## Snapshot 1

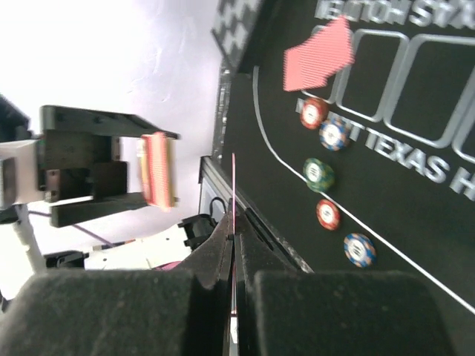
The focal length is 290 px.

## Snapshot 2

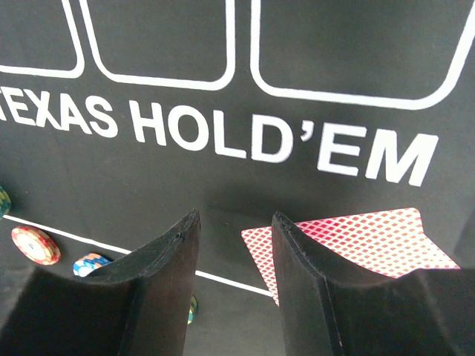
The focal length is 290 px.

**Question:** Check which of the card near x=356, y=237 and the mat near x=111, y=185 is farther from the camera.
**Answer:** The mat

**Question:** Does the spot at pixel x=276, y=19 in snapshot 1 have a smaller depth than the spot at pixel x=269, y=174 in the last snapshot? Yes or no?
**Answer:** No

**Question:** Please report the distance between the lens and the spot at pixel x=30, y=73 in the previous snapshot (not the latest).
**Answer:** About 0.61 m

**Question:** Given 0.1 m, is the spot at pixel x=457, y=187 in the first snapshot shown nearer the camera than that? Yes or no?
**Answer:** No

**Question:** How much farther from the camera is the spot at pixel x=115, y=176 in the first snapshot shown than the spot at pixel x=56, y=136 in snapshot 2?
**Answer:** 0.16 m

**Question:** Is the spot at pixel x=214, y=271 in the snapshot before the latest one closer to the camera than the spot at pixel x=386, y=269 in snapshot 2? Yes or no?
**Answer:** Yes

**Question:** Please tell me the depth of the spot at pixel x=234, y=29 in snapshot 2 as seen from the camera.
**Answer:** About 0.11 m

